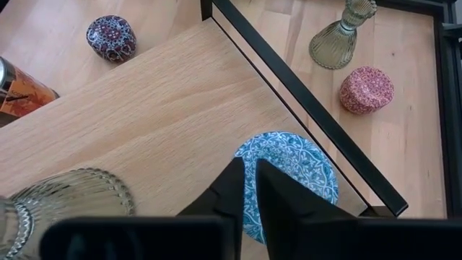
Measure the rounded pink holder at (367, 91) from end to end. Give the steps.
Actual span ≈ 6.2 cm
Endpoints: (352, 71), (377, 109)
Apparent span = √((377 − 352)² + (109 − 71)²) = 45 px
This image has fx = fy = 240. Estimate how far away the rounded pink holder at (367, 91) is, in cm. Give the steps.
Distance from the camera = focal length × actual span ÷ apparent span = 240 × 6.2 ÷ 45 = 33.1 cm
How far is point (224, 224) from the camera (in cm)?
3.7
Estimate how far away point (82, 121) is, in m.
0.18
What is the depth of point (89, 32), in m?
0.33
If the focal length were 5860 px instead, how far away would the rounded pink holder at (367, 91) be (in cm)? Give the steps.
Distance from the camera = focal length × actual span ÷ apparent span = 5860 × 6.2 ÷ 45 = 807.4 cm
